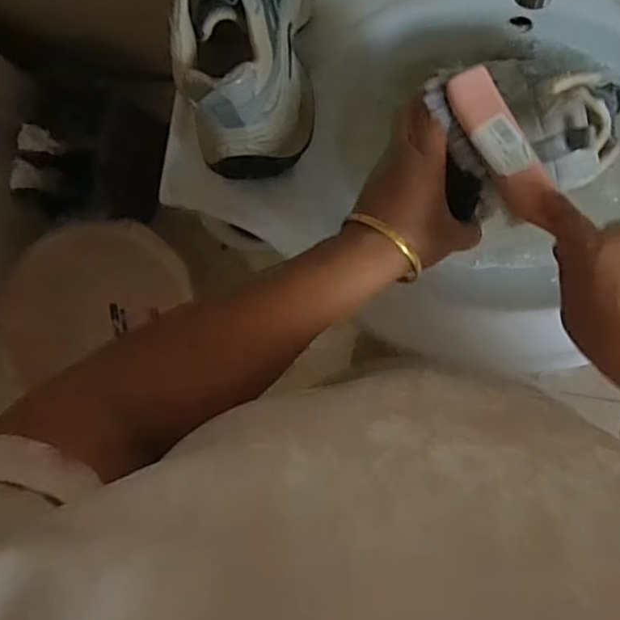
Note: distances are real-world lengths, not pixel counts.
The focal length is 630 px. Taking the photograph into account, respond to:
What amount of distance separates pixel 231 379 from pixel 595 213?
1.255ft

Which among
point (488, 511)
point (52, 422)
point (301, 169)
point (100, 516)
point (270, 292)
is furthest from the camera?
point (301, 169)

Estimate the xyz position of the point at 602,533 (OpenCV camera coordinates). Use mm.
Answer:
(92, 70, 195)

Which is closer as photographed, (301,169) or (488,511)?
(488,511)

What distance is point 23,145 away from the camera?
3.677 ft

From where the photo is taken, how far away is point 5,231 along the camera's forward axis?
1134 mm

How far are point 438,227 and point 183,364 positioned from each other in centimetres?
20.1

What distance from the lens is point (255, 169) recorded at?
0.555m

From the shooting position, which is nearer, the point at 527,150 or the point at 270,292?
the point at 270,292

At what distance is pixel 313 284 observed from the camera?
0.380m

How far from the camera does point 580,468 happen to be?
23.4 centimetres

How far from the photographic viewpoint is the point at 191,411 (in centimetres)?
32.7

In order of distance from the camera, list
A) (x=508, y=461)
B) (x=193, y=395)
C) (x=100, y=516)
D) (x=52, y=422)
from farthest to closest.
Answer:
(x=193, y=395), (x=52, y=422), (x=508, y=461), (x=100, y=516)

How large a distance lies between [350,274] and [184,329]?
0.114 meters

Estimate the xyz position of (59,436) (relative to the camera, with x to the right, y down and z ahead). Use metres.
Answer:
(-0.112, 0.056, 0.298)

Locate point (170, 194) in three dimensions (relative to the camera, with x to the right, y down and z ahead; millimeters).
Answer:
(-126, -105, 582)

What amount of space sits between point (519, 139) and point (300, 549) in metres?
0.317

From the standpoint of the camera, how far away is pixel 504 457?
0.236 metres

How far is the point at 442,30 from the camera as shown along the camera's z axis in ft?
1.859

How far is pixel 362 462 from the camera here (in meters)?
0.218

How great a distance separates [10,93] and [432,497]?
1.106 m

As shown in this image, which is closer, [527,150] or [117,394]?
[117,394]

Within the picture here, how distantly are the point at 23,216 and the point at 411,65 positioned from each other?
839mm
